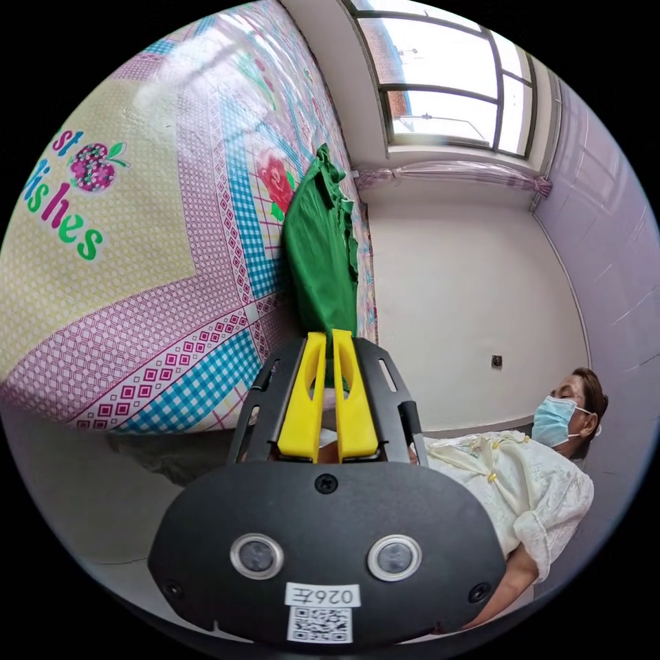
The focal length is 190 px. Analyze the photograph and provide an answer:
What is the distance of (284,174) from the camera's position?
0.250 m

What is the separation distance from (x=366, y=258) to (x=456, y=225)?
1101 millimetres

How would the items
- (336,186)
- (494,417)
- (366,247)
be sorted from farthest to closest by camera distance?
(366,247), (494,417), (336,186)

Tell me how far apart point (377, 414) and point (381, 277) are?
178.6 cm

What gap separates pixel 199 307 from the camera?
0.450 ft

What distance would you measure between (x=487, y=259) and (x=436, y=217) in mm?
707

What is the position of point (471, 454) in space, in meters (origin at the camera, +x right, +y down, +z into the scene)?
(0.371, 0.321, 0.389)

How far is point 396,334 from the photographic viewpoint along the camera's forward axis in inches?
61.49

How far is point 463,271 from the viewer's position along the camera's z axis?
1.503 m

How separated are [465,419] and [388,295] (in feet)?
4.026

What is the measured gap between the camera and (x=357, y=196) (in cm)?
165.6

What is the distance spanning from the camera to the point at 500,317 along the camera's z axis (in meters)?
1.321

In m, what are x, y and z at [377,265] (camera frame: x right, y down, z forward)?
(0.411, -0.663, 1.750)

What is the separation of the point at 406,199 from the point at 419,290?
1.203 m

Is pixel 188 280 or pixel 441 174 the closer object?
pixel 188 280

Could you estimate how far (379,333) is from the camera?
1.611 meters

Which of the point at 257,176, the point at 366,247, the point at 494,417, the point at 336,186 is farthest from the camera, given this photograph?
the point at 366,247

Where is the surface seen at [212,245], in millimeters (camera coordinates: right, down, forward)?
(-108, -79, 141)

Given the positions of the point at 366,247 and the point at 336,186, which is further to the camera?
the point at 366,247

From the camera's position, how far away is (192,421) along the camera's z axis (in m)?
0.119

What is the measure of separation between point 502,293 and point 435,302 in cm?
70.1

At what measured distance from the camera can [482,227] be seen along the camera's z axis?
5.051 ft

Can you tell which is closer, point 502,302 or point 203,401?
point 203,401
